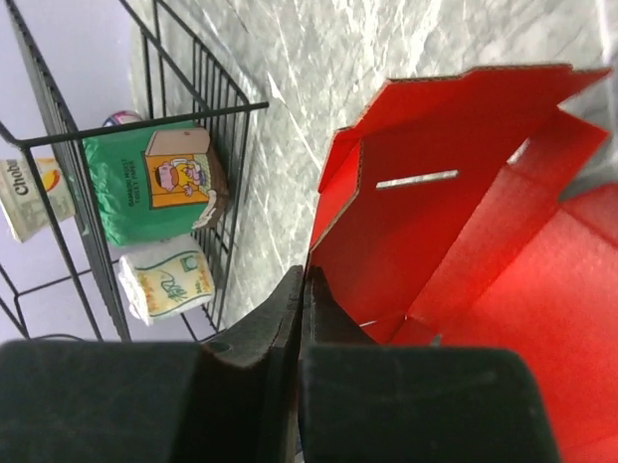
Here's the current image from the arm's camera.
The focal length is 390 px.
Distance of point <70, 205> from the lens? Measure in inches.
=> 16.7 inches
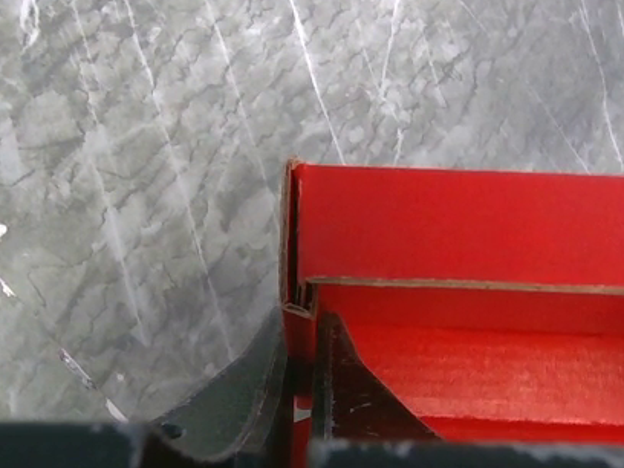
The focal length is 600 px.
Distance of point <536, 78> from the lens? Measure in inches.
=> 13.8 inches
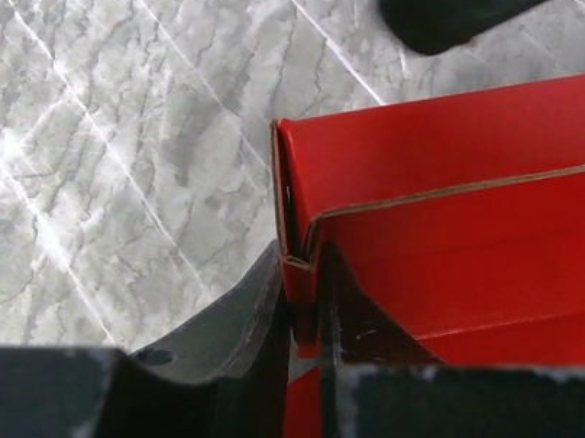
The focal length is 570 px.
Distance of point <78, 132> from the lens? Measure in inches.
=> 6.9 inches
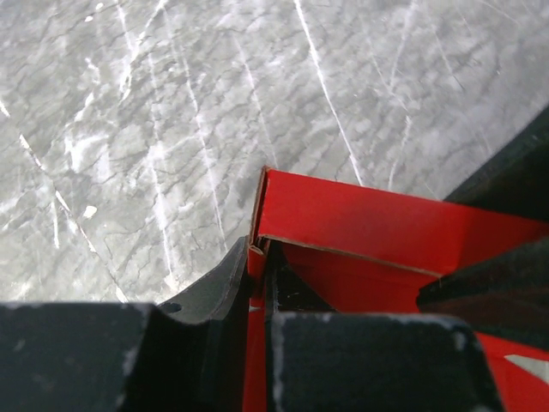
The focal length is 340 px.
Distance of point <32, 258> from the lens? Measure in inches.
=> 6.5 inches
